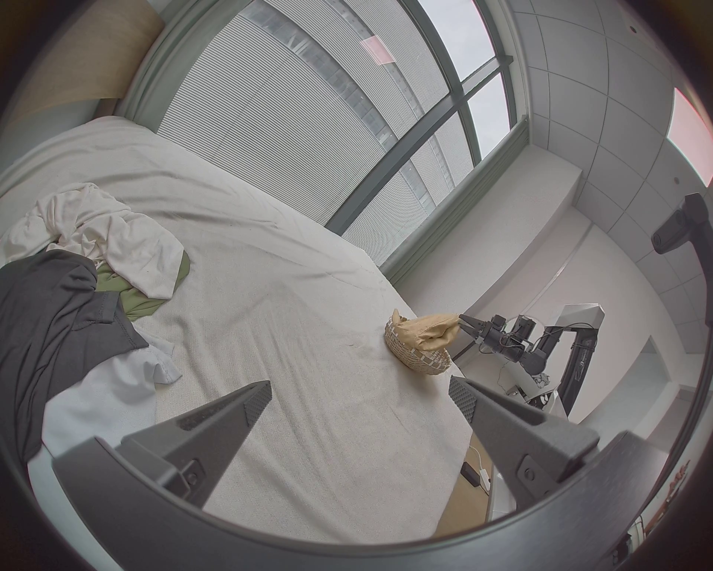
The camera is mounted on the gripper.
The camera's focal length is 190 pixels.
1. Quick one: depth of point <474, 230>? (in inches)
The depth is 73.9 in.
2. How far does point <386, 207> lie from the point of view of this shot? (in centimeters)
Estimated at 157.7 cm.
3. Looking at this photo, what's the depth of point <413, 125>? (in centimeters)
122.6 cm or so.
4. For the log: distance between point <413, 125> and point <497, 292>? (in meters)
2.079 m or so.
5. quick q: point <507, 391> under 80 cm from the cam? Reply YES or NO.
NO
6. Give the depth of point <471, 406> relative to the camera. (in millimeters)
It's about 71 mm away.
